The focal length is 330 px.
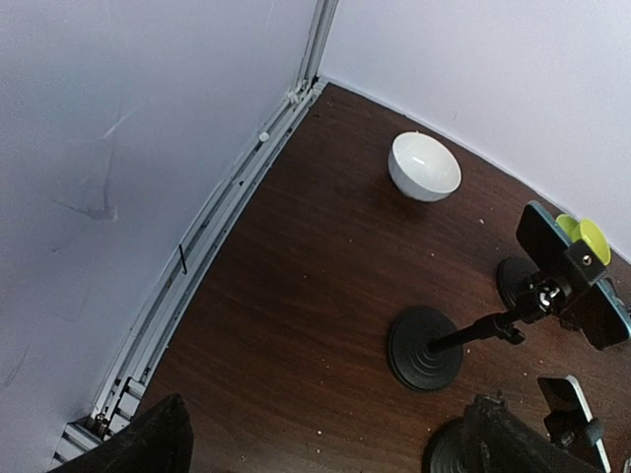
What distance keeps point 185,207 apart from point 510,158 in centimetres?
64.1

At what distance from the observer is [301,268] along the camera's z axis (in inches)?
16.57

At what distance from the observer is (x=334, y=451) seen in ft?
1.076

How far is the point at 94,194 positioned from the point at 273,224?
250 millimetres

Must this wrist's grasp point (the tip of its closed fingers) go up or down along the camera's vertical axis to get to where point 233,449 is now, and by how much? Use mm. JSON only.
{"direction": "down", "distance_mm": 167}

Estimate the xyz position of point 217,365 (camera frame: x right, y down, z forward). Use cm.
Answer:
(-12.0, 13.3, 34.3)

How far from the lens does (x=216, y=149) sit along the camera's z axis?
0.425 m

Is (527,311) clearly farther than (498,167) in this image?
No

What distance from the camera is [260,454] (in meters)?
0.309

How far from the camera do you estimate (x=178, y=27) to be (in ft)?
0.693

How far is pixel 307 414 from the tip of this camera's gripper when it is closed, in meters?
0.284

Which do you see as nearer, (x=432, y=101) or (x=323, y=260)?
(x=323, y=260)

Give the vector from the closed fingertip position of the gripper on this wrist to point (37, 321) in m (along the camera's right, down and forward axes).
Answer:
(-0.228, 0.007, 0.097)

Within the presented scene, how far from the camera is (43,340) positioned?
20.3cm

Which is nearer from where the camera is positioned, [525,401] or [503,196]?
[525,401]

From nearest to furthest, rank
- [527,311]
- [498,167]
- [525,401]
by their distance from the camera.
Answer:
[527,311], [525,401], [498,167]

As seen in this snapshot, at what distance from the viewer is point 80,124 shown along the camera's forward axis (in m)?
0.169

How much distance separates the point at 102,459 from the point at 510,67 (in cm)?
68.3

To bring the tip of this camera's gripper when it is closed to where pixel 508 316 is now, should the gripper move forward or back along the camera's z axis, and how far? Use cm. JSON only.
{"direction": "forward", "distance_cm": 17.5}

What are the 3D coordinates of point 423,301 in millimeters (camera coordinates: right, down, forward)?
(138, 76, 442)

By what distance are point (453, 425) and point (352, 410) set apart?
0.454ft

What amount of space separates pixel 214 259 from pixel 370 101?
440 millimetres

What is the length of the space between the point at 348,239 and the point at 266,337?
0.573 ft

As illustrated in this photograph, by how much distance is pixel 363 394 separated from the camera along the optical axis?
1.202 ft

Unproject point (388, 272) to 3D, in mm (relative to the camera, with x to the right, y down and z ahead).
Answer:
(89, 36, 449)

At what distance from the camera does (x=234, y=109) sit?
0.413 metres

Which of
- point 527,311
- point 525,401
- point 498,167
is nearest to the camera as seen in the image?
point 527,311
